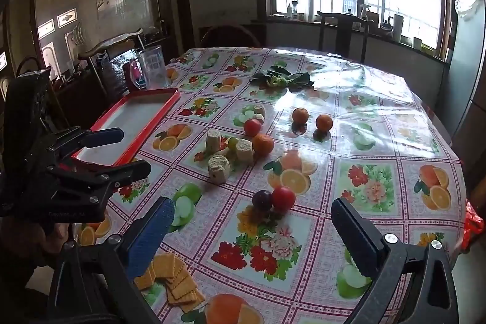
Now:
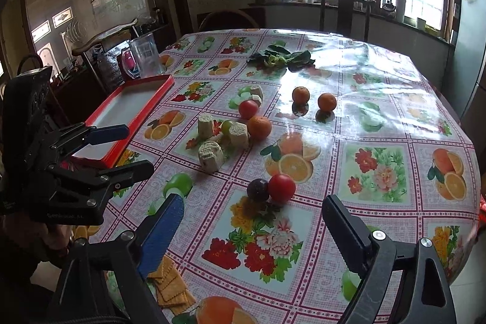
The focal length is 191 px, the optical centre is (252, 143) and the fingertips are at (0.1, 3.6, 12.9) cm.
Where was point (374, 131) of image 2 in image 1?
[366, 150]
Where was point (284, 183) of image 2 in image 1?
[286, 194]
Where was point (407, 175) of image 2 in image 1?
[395, 188]
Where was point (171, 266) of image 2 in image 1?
[182, 267]
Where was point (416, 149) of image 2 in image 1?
[404, 166]
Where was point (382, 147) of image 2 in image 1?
[373, 164]
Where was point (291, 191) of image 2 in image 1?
[292, 201]
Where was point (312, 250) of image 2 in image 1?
[310, 252]
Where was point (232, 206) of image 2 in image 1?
[239, 214]
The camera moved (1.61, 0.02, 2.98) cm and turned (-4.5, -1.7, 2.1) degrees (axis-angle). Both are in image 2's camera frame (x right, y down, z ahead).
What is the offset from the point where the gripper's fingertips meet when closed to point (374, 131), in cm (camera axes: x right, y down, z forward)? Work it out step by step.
In image 1: (366, 150)
Lens distortion: too large to triangulate
Depth: about 26.4 cm
Right of the camera: about 19.9 cm
Down from the camera: about -1.9 cm
Offset = (right, down, depth) - fingertips = (19.9, -1.9, 26.4) - (0.1, 3.6, 12.9) = (19.8, -5.5, 13.5) cm
If I closed now, would that point be between the fingertips? no
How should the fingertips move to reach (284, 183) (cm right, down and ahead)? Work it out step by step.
In image 1: (286, 194)
Lens distortion: small
Corrected for the turn = (286, 194) rotated by (4.5, 1.7, -2.1) degrees = (293, 177)
Parallax in x = 293 - 284 = 9 px, too small to triangulate
Depth: about 20.5 cm
Right of the camera = (x - centre x) * depth / focal length = (284 - 252) * 20.5 / 191 = 3.4 cm
Down from the camera = (y - centre y) * depth / focal length = (183 - 143) * 20.5 / 191 = 4.3 cm
Offset = (right, down, depth) - fingertips = (3.4, 4.3, 20.5) - (0.1, 3.6, 12.9) = (3.3, 0.7, 7.6) cm
If I closed now, would that point be between the fingertips? no
